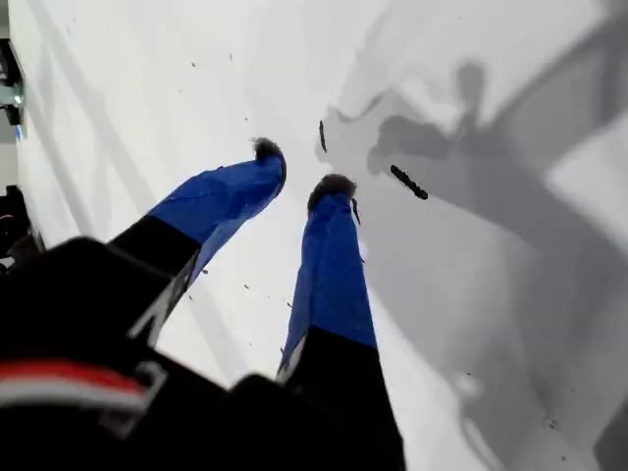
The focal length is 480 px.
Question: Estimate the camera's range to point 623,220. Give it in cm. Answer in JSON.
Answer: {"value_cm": 10.4}

